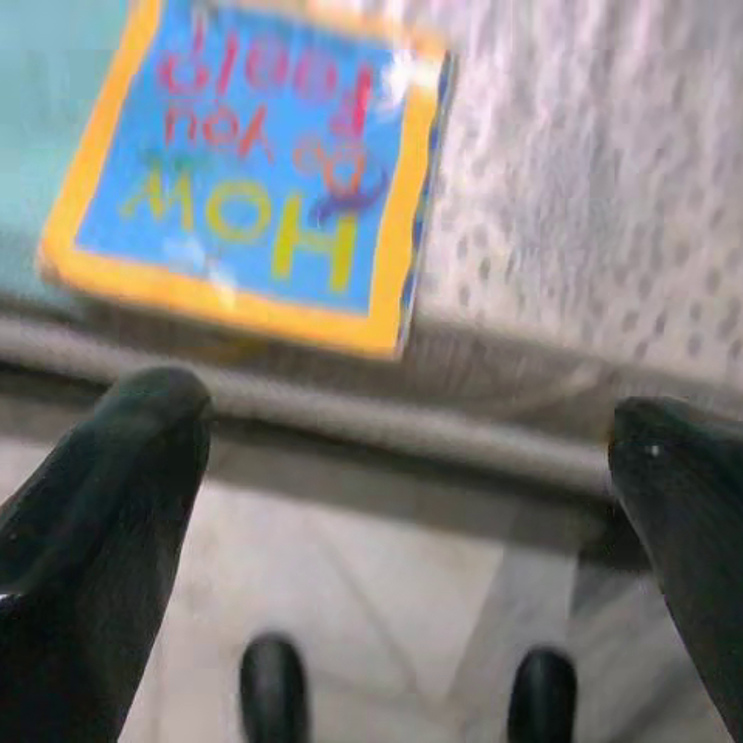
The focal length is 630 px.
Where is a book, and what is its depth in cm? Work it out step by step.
Pixel: (245, 192)
Endpoints: (86, 128), (427, 199)
Size in the image = sqrt((427 - 86)^2 + (199 - 128)^2) = 348 px
Real size: about 17.0 cm
Depth = focal length * real size / size in the image = 630 * 17.0 / 348 = 30.8 cm
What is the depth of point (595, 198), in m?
0.32
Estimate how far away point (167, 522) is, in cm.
8.1
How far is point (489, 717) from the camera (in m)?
0.65
